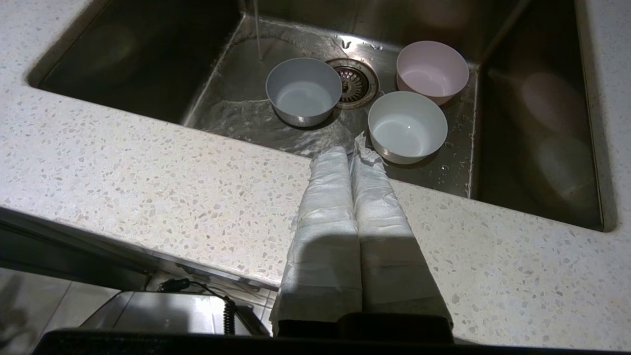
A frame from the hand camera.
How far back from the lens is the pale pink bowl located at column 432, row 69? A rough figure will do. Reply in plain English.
Roughly 568 millimeters from the viewpoint.
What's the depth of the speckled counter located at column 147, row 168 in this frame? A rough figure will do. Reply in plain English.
230 millimeters.
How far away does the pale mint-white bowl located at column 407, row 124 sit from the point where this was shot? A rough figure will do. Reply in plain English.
About 521 millimeters.
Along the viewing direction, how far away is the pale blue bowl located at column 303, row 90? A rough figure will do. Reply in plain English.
It's roughly 549 millimeters from the lens.
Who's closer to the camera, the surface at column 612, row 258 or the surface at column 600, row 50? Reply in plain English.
Going with the surface at column 612, row 258.
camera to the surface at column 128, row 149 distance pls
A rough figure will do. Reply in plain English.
Around 237 millimeters.
